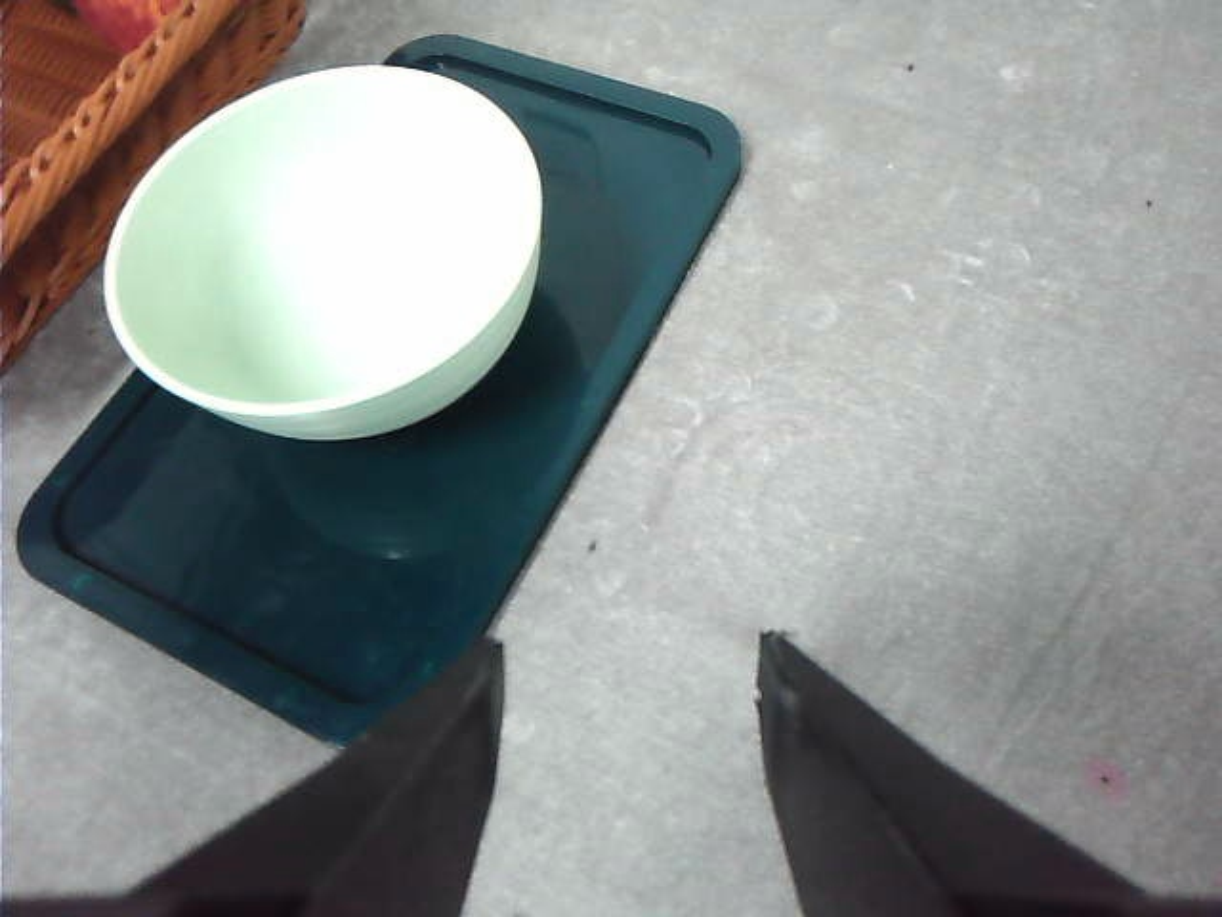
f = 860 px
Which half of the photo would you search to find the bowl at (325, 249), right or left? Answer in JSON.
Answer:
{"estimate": "left"}
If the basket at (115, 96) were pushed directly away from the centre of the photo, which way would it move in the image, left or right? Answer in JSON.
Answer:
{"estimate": "left"}
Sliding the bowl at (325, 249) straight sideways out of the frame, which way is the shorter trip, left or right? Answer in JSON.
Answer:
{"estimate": "left"}
